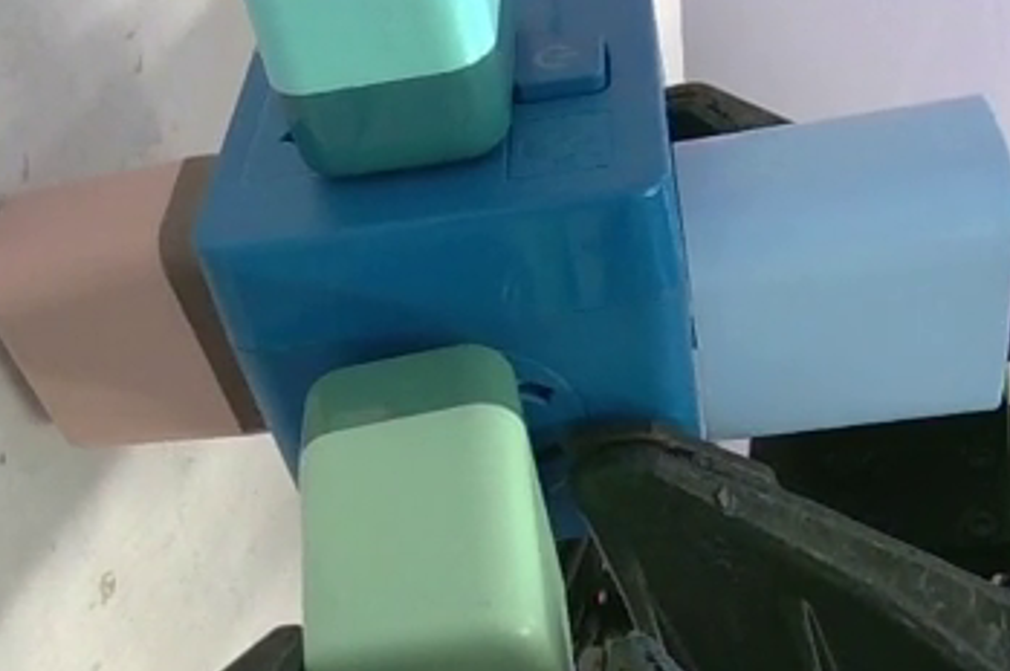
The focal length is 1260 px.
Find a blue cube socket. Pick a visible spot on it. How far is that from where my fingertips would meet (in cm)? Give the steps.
Where the fingertips would meet: pixel (465, 652), depth: about 14.9 cm
Blue cube socket: pixel (510, 250), depth: about 14.6 cm
Ahead = object depth - fingertip depth = 14.6 - 14.9 = -0.3 cm
Right of the fingertips: about 0.5 cm
Down from the fingertips: about -4.7 cm
Total distance = sqrt(ahead^2 + right^2 + down^2) = sqrt((-0.3)^2 + 0.5^2 + (-4.7)^2) = 4.7 cm
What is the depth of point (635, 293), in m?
0.150
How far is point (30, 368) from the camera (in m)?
0.199
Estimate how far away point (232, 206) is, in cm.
15.2
